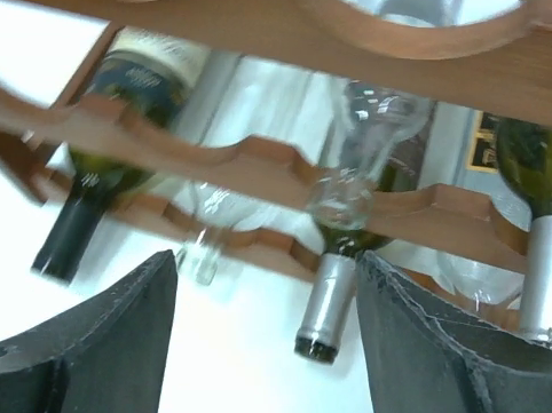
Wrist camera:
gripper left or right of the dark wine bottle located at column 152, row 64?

Right

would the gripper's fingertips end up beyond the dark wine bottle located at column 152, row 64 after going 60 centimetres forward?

Yes

